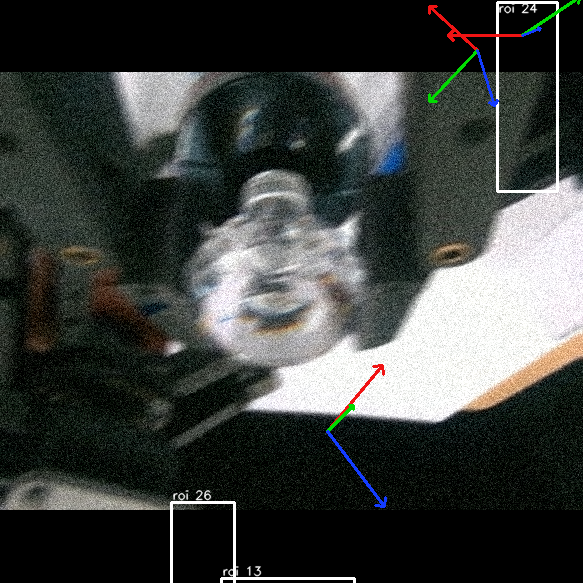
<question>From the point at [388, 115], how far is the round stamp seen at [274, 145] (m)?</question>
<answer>0.127</answer>
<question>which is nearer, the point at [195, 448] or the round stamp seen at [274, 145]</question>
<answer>round stamp seen at [274, 145]</answer>
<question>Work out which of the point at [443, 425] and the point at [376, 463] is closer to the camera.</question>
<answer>point at [376, 463]</answer>
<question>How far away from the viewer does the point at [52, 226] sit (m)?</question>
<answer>0.065</answer>
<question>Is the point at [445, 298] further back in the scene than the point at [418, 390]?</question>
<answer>nope</answer>
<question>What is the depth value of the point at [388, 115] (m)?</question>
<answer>0.204</answer>
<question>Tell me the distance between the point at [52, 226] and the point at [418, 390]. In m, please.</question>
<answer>0.483</answer>
